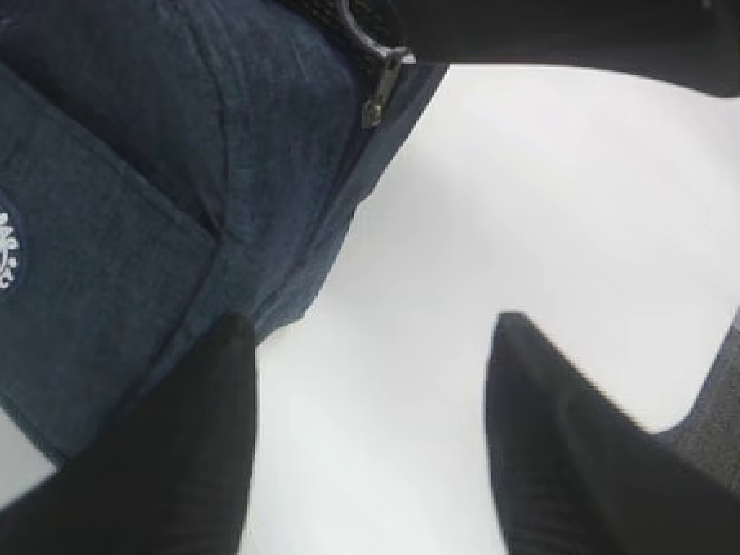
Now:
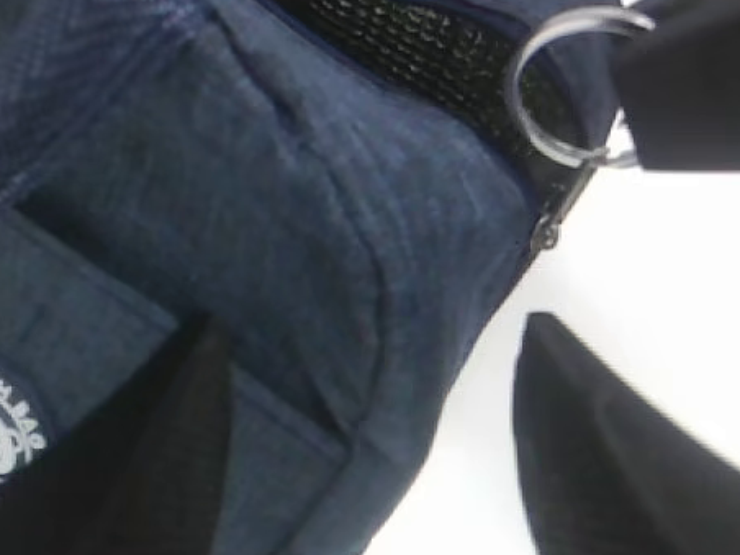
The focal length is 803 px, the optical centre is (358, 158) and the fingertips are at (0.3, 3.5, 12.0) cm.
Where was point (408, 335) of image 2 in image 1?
[241, 140]
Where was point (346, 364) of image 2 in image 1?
[213, 172]
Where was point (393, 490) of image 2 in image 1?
[248, 269]
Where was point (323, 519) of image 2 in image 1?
[202, 296]
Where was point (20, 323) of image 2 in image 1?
[5, 153]
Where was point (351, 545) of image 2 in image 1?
[218, 312]
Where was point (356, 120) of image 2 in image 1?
[216, 0]
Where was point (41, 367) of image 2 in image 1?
[18, 187]
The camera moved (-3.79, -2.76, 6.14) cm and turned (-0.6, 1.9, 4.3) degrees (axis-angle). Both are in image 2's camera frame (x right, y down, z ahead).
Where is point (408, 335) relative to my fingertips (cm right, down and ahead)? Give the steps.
In image 1: (241, 140)
Lens distortion: small
With the camera's turn undone = (241, 140) rotated by (0.6, -1.9, -4.3) degrees = (212, 141)
Parallax in x = 212 - 408 = -196 px
Pixels from centre = 212 - 358 = -146 px
Depth = (focal length × move right - pixels from centre × move ahead) / parallax = (803 × (-3.79) - (-146) × 6.14) / (-196) = (-3043.37 - (-896.44)) / (-196) = -2146.93 / (-196) = 11.0 cm
Right of the camera = (x - centre x) × depth / focal length = (408 - 358) × 11.0 / 803 = 0.7 cm
Down from the camera = (y - centre y) × depth / focal length = (335 - 158) × 11.0 / 803 = 2.4 cm
Offset = (right, down, depth) - fingertips = (0.7, 2.4, 11.0) - (0.3, 3.5, 12.0) = (0.4, -1.1, -1.0) cm
Between the fingers? maybe
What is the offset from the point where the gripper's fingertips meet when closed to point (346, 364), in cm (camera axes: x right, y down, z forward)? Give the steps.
In image 1: (213, 172)
Lens distortion: small
With the camera's turn undone = (213, 172) rotated by (0.6, -1.9, -4.3) degrees = (187, 176)
Parallax in y = 176 - 364 = -188 px
Pixels from centre = 176 - 158 = 18 px
Depth = (focal length × move down - pixels from centre × move ahead) / parallax = (803 × (-2.76) - 18 × 6.14) / (-188) = (-2216.28 - 110.52) / (-188) = -2326.8 / (-188) = 12.4 cm
Right of the camera = (x - centre x) × depth / focal length = (346 - 358) × 12.4 / 803 = -0.2 cm
Down from the camera = (y - centre y) × depth / focal length = (364 - 158) × 12.4 / 803 = 3.2 cm
Offset = (right, down, depth) - fingertips = (-0.2, 3.2, 12.4) - (0.3, 3.5, 12.0) = (-0.5, -0.3, 0.4) cm
Between the fingers? maybe
